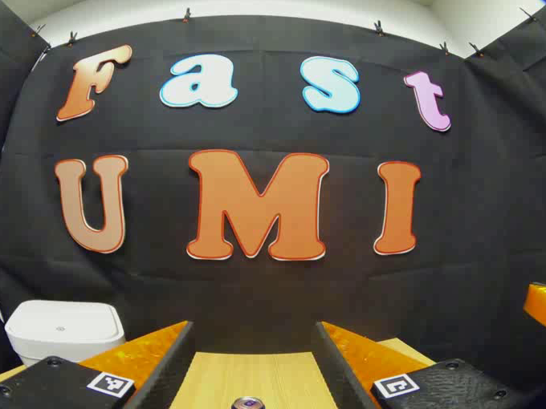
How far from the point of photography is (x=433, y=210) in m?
0.281

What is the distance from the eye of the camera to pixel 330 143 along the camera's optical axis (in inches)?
10.45

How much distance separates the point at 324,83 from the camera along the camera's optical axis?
0.866ft

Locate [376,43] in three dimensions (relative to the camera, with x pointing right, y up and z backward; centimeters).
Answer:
(15.3, 25.6, -27.6)

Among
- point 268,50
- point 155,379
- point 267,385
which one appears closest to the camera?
point 155,379

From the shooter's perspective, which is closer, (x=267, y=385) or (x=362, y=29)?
(x=267, y=385)

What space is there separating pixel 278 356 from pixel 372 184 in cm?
26.5

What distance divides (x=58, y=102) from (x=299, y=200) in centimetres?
35.4

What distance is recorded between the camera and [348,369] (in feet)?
0.274

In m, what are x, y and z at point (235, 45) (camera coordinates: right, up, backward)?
(-0.041, 0.222, -0.257)

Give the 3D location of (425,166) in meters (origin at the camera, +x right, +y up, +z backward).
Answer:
(0.192, 0.053, -0.280)

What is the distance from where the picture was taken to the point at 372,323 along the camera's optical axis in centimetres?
27.9

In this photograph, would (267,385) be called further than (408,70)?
No

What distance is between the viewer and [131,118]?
0.244 m

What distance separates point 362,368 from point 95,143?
0.330 metres

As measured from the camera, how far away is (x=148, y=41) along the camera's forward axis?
9.70 inches

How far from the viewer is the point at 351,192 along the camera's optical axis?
268mm

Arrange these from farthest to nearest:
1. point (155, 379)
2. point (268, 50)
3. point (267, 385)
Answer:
point (268, 50) → point (267, 385) → point (155, 379)

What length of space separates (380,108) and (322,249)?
20.1 centimetres

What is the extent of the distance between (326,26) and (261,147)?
230 millimetres

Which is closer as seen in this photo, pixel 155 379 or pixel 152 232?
pixel 155 379

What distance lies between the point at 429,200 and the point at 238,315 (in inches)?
10.87

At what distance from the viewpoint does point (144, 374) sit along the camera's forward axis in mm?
71
